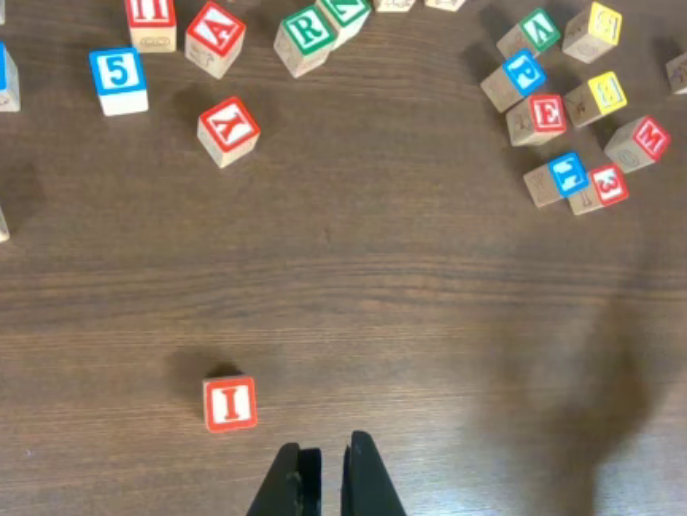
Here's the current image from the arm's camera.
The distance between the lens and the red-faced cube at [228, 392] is 0.323 m.
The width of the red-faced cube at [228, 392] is 0.031 m.
